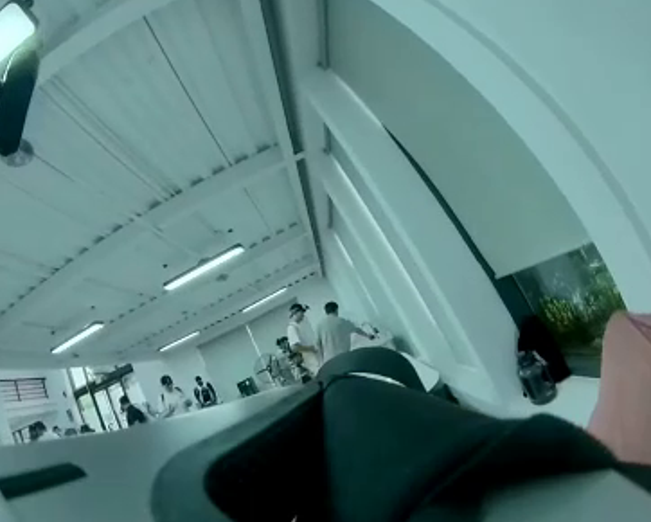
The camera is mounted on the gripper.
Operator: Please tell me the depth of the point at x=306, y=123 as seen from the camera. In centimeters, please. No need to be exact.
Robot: 205 centimeters.
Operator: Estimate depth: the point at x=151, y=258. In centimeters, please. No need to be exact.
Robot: 322 centimeters.
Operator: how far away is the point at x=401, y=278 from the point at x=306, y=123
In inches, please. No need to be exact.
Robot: 59 inches.
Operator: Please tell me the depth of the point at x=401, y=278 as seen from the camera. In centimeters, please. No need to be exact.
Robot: 221 centimeters.
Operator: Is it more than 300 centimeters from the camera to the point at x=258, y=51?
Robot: No.
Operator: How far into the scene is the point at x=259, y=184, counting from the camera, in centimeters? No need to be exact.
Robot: 303 centimeters.
